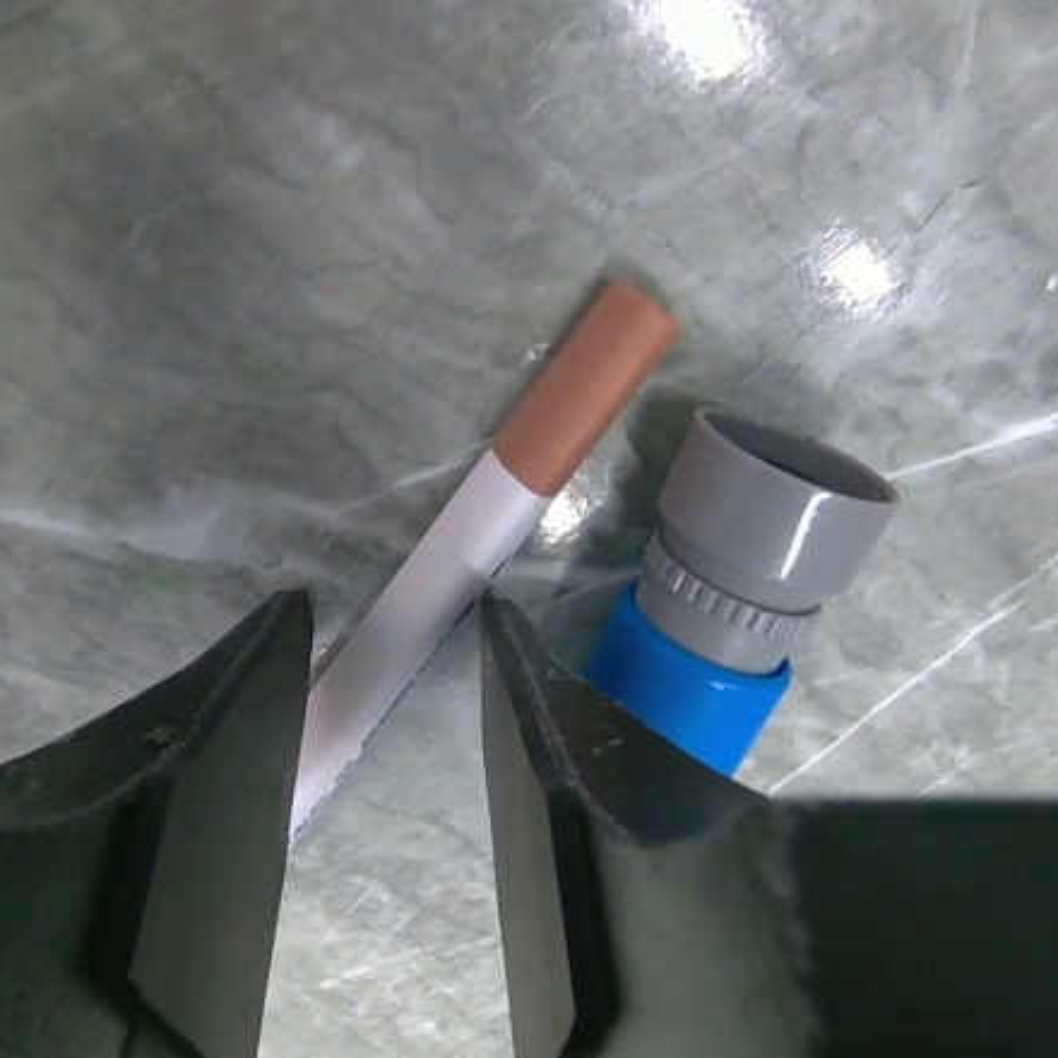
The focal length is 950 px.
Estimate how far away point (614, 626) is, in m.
0.140
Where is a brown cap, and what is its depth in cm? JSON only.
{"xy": [623, 330], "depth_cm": 12.9}
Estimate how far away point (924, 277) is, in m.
0.136
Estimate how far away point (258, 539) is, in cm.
14.7
